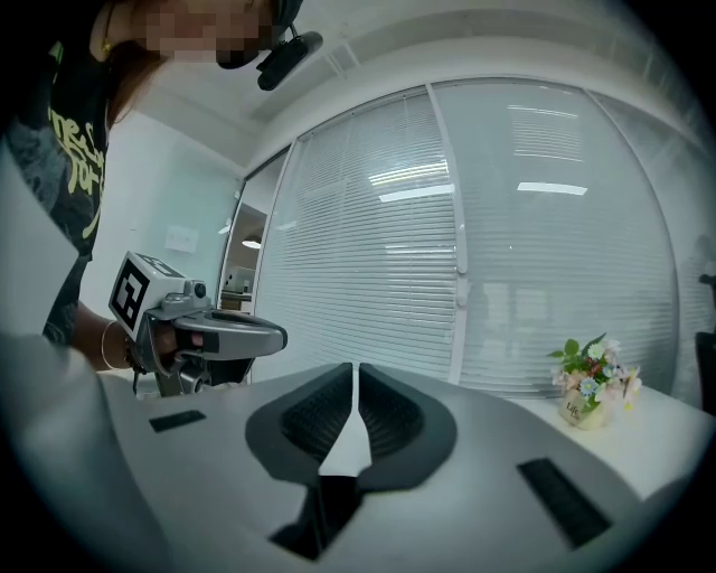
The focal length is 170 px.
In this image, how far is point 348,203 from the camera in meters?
0.753

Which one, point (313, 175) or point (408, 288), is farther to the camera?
point (313, 175)

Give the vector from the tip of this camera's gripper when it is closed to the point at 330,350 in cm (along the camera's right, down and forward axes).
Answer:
(-11.4, 22.5, 55.8)

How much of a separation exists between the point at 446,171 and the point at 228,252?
201.8cm

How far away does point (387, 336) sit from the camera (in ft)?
1.865

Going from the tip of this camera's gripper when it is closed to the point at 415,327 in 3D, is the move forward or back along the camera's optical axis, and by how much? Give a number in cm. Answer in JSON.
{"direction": "forward", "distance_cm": 42.3}

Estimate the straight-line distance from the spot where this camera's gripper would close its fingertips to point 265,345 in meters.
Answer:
0.087

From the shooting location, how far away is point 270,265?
3.156 ft

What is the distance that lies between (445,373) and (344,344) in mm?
381

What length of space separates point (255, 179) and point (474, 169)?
6.970 feet

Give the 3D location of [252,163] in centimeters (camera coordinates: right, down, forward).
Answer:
(-126.5, -141.3, 153.6)

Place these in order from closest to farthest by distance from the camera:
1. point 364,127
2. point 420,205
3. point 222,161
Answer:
point 420,205 < point 364,127 < point 222,161

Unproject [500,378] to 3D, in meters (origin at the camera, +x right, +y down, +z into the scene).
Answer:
(0.421, 0.284, 0.376)

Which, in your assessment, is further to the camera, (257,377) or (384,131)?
(257,377)

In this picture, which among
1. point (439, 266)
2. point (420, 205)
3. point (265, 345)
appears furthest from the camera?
point (420, 205)

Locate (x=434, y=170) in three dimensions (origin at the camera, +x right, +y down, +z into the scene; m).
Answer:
(0.302, -0.457, 0.573)

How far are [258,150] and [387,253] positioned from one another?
7.362 feet

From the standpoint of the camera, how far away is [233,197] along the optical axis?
152.5 centimetres

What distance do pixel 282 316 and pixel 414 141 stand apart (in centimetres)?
109.4

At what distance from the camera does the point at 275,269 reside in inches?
36.47

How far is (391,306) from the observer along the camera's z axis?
581 mm

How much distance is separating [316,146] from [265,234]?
0.742 m

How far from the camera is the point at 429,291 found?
528 mm

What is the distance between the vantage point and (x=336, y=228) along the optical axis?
761mm

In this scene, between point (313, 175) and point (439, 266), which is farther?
point (313, 175)

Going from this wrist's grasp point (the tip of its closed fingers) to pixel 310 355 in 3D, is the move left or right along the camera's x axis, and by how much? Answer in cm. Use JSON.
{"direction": "left", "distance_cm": 21.5}

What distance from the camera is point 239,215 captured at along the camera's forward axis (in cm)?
163.2
